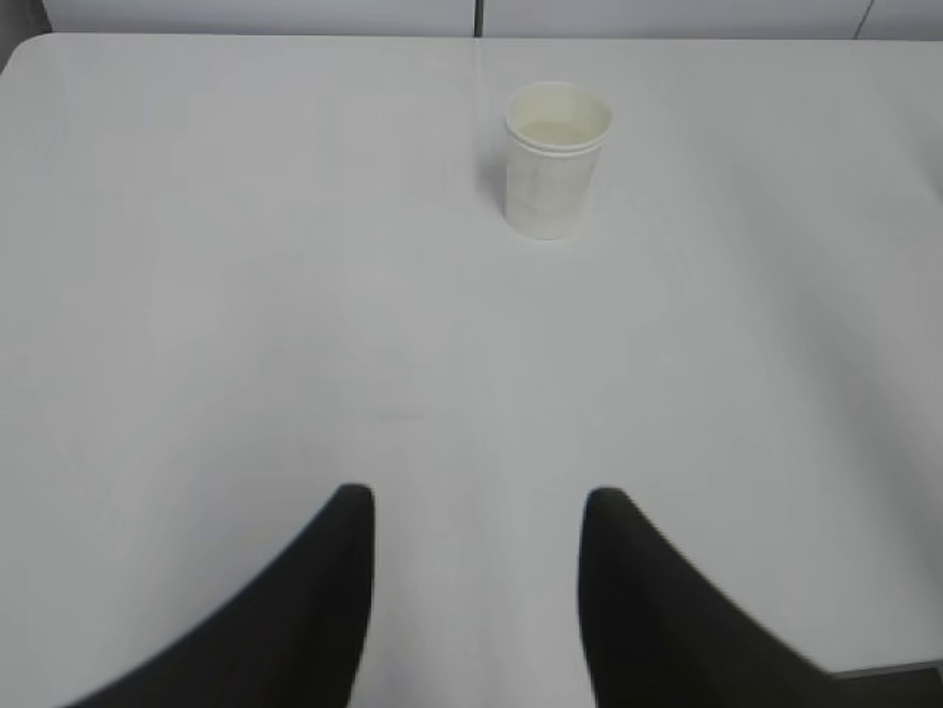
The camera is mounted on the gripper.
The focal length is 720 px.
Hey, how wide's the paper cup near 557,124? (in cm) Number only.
5.6
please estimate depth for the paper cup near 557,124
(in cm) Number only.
49.3
